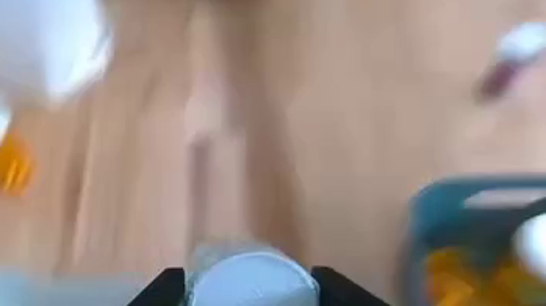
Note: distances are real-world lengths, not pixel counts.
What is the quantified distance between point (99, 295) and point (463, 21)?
421 mm

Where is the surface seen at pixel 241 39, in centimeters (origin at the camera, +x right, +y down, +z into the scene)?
(-3.2, -10.9, 50.1)

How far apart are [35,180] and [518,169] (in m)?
0.388

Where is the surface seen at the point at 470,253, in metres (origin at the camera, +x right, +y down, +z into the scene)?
(0.135, 0.071, 0.365)

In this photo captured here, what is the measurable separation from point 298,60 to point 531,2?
0.241 m

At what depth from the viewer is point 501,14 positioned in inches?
20.89

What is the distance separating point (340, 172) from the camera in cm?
41.6

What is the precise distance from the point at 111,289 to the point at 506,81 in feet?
1.170

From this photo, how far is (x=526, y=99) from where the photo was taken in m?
0.469

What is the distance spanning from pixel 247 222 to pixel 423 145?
160 mm

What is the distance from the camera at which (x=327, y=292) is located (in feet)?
0.302

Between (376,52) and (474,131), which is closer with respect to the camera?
(474,131)

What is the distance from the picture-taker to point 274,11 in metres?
0.525

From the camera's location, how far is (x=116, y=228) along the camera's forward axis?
37.5cm

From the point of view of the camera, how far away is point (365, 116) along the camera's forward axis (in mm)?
451

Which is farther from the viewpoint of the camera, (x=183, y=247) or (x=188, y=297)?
(x=183, y=247)

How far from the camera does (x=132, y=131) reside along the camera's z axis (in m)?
0.430

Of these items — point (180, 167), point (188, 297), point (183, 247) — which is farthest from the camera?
point (180, 167)

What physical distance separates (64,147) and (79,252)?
0.103 m

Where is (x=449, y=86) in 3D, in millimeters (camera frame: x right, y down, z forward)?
(152, -57, 474)

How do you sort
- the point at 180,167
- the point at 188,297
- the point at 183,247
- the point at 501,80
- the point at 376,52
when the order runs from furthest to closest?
the point at 376,52 → the point at 501,80 → the point at 180,167 → the point at 183,247 → the point at 188,297

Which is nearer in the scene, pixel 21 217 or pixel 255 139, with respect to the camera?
pixel 21 217

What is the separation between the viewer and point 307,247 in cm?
37.5
